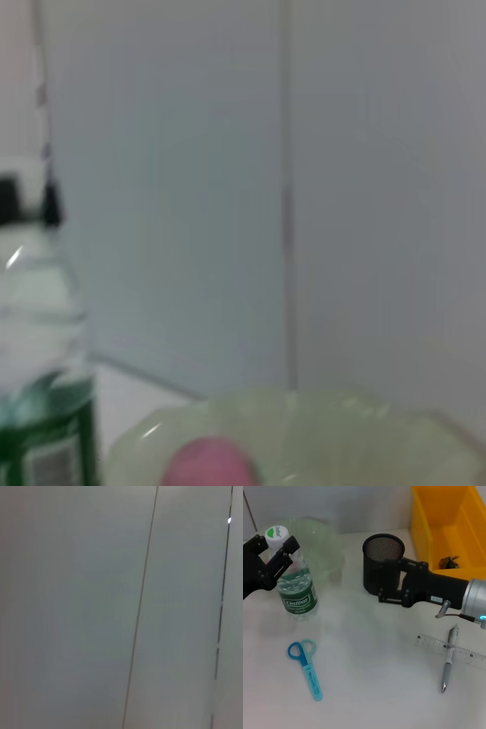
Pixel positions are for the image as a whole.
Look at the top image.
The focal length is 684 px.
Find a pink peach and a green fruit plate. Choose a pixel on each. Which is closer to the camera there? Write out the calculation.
Pink peach: at (214, 476), depth ≈ 39.2 cm
Green fruit plate: at (340, 427), depth ≈ 46.7 cm
Depths: 39.2 < 46.7
Closer: pink peach
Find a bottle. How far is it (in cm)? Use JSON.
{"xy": [17, 403], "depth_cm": 28.2}
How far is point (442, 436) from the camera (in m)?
0.421
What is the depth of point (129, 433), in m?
0.465
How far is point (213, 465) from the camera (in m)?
0.398
